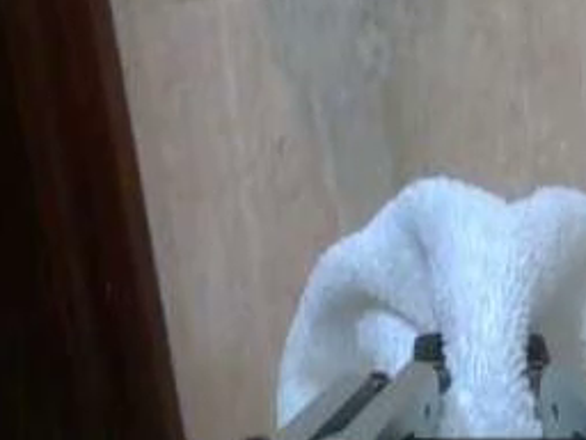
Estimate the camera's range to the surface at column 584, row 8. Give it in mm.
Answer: 363 millimeters.
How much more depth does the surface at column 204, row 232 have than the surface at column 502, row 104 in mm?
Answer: 65 millimeters.
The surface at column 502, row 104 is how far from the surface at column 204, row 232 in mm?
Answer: 181 millimeters.
